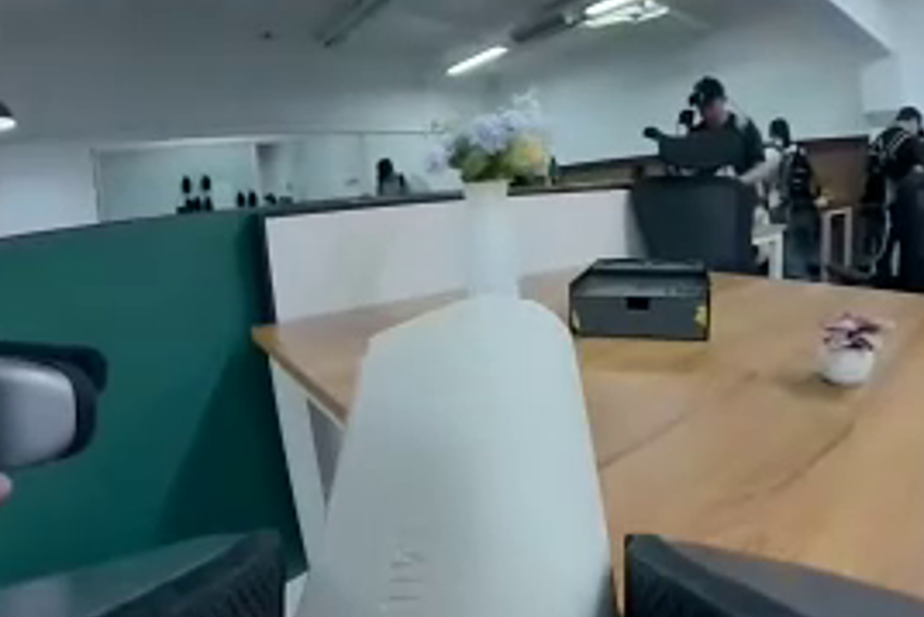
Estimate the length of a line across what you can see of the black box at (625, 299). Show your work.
Real size ≈ 19.3 cm
Edges: (570, 299), (708, 299)
Apparent size = 708 - 570 = 138 px
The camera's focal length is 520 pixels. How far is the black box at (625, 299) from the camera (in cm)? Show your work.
Distance = focal length · real size / apparent size = 520 · 19.3 / 138 = 72.7 cm
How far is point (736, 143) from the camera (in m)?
1.554
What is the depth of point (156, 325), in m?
0.869
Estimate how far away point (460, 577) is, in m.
0.080
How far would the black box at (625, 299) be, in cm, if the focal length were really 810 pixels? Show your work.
Distance = focal length · real size / apparent size = 810 · 19.3 / 138 = 113.3 cm
